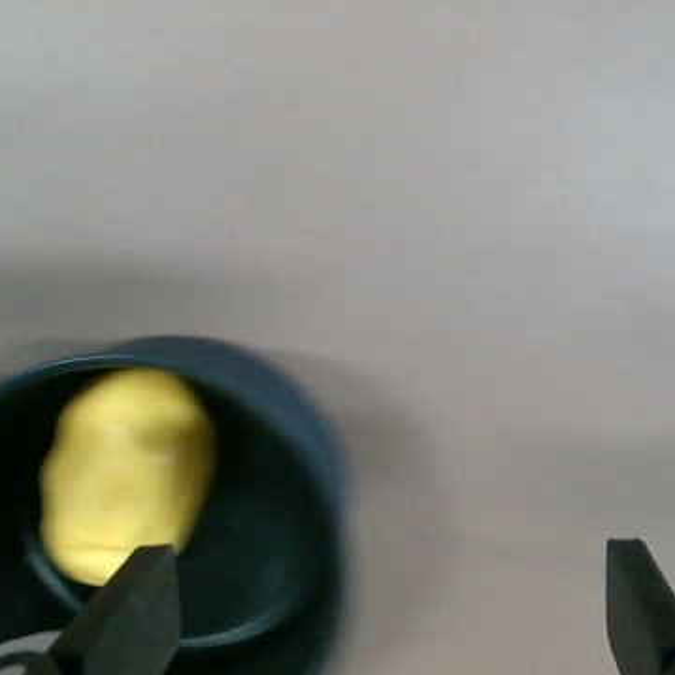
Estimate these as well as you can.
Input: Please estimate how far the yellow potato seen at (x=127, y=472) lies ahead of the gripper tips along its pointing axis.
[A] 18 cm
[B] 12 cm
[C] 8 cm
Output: B
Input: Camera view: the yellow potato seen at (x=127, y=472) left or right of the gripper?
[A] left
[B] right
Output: A
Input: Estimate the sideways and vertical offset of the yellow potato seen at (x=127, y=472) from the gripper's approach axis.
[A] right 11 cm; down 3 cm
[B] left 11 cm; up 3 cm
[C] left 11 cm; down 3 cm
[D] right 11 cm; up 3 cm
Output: C
